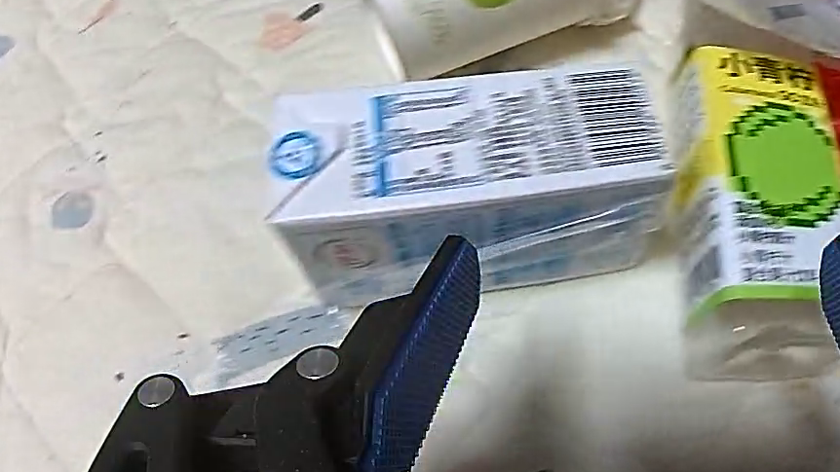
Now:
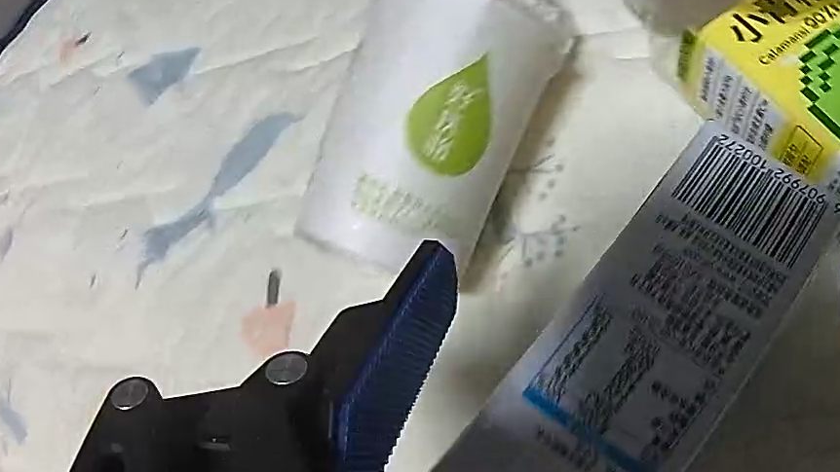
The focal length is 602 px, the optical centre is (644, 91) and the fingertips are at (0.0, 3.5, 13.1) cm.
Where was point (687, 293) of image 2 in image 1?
[518, 125]
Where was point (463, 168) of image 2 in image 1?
[481, 3]
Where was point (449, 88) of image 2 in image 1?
out of view
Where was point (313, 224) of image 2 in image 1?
out of view
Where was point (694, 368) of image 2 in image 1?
[475, 164]
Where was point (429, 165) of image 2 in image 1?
out of view
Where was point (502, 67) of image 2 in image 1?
out of view
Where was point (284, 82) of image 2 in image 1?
out of view
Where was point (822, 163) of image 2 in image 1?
[703, 176]
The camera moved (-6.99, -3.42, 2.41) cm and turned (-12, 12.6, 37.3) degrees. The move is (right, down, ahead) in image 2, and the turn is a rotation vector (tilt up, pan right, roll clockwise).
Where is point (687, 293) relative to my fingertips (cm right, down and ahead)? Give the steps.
Same point in image 1: (518, 125)
Lens distortion: small
With the camera's turn undone = (518, 125) rotated by (12, -12.6, -37.3) degrees = (391, 123)
Disparity in x = 391 - 687 = -296 px
Pixels from centre = 391 - 644 = -253 px
Depth = (focal length × move right - pixels from centre × move ahead) / disparity = (602 × (-6.99) - (-253) × 2.41) / (-296) = (-4207.98 - (-609.73)) / (-296) = -3598.25 / (-296) = 12.2 cm
Right of the camera ≈ 0.9 cm
Down from the camera ≈ 4.3 cm
From the fingertips = (right, down, depth) - fingertips = (0.9, 4.3, 12.2) - (0.0, 3.5, 13.1) = (0.9, 0.8, -0.9) cm
Between the fingers? yes
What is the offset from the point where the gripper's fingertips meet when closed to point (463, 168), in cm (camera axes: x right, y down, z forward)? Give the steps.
Same point in image 1: (481, 3)
Lens distortion: small
With the camera's turn undone = (481, 3) rotated by (12, -12.6, -37.3) degrees = (261, 44)
Disparity in x = 261 - 463 = -202 px
Pixels from centre = 261 - 644 = -383 px
Depth = (focal length × move right - pixels from centre × move ahead) / disparity = (602 × (-6.99) - (-383) × 2.41) / (-202) = (-4207.98 - (-923.03)) / (-202) = -3284.95 / (-202) = 16.3 cm
Right of the camera ≈ -5.1 cm
Down from the camera ≈ 2.2 cm
From the fingertips = (right, down, depth) - fingertips = (-5.1, 2.2, 16.3) - (0.0, 3.5, 13.1) = (-5.1, -1.3, 3.2) cm
Between the fingers? no
